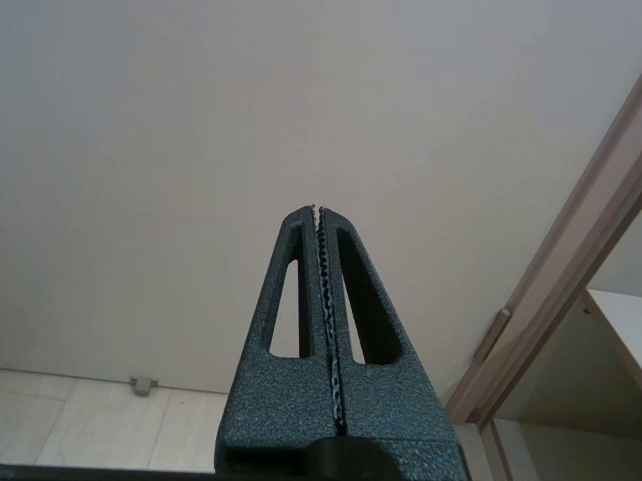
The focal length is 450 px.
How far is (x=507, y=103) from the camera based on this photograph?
54.2cm

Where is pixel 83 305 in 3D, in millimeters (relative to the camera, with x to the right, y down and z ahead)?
(-410, 113, 724)

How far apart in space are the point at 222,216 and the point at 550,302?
501 millimetres

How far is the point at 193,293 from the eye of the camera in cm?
71.2

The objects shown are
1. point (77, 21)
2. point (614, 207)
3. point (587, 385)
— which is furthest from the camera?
point (587, 385)

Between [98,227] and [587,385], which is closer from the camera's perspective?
[98,227]

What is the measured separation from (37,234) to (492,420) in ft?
2.808

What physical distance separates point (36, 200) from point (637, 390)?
983mm

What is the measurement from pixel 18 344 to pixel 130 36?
0.635 metres

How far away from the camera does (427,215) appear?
0.631 metres

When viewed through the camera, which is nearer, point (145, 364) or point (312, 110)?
point (312, 110)

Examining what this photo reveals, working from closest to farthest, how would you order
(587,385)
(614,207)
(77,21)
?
(77,21), (614,207), (587,385)

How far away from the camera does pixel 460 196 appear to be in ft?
2.014

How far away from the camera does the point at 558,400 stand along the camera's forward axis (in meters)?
0.807

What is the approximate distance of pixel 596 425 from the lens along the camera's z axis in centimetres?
84.0

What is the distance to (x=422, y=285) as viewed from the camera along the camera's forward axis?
70.6 cm

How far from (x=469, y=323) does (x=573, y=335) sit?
0.145 meters

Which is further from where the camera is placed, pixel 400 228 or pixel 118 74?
pixel 400 228

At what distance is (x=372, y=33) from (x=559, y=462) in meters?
0.771

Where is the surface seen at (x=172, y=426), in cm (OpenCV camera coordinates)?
(-28.1, 35.2, 80.7)

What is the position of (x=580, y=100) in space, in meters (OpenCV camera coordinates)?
(0.290, -0.158, 0.540)

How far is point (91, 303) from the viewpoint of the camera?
28.41 inches

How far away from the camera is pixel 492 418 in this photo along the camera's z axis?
0.861m
